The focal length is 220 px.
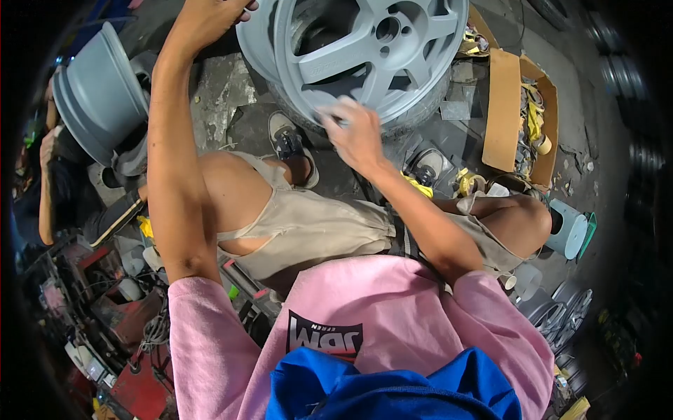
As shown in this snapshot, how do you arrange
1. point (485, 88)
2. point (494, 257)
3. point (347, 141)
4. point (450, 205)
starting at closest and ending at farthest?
point (347, 141) → point (494, 257) → point (450, 205) → point (485, 88)

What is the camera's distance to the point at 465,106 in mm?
599

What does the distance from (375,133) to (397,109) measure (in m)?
0.246

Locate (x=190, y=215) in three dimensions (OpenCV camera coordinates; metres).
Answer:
(-0.155, -0.003, 0.180)

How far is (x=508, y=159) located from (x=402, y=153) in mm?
374

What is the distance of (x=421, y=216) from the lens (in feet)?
1.005

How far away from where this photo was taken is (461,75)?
575 mm

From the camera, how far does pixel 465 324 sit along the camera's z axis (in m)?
0.210

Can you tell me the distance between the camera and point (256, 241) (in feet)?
0.911

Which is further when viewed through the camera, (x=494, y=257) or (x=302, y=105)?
(x=494, y=257)

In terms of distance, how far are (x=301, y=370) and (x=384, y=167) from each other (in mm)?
286

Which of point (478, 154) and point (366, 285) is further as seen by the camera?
point (478, 154)

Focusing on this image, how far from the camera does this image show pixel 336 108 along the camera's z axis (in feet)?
1.018

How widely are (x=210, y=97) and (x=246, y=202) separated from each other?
66.3cm

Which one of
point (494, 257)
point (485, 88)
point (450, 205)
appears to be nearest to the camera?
point (494, 257)

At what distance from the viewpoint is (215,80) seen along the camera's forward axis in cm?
57.6

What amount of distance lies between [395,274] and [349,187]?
42.6 centimetres

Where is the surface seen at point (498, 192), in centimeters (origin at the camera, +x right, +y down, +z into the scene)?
(57.4, -9.5, 63.6)

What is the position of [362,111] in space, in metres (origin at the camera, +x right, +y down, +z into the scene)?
(0.029, -0.156, 0.286)

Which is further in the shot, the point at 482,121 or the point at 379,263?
the point at 482,121

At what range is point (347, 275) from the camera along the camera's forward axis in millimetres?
316

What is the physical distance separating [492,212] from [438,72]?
38.4 cm

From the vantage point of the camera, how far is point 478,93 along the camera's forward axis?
583 millimetres
